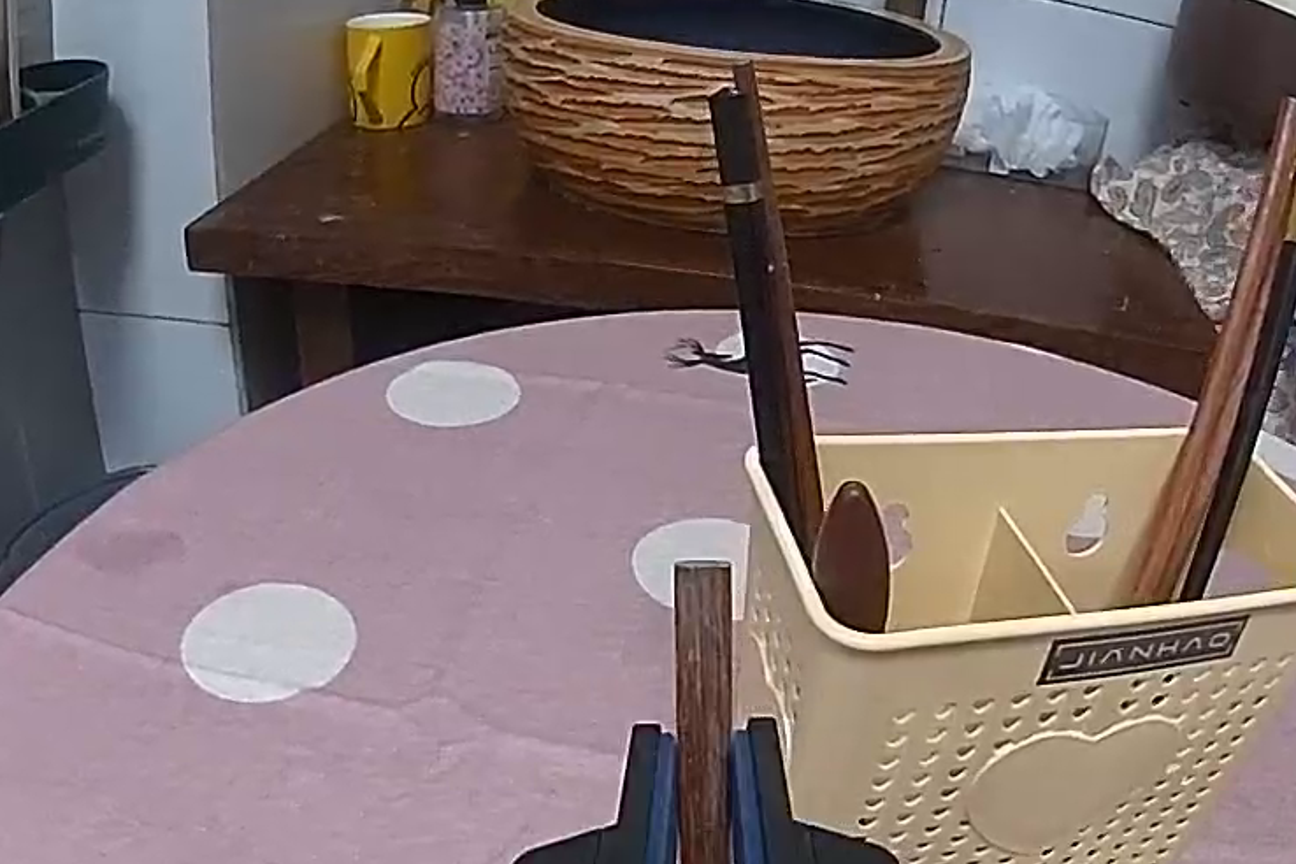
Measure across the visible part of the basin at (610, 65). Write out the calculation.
Actual size ≈ 33.8 cm
Opposite edges: (505, 94), (956, 122)
Size in the image = √((956 − 505)² + (122 − 94)²) = 452 px
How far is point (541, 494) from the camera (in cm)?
48.6
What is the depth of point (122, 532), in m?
0.428
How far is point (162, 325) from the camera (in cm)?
85.7
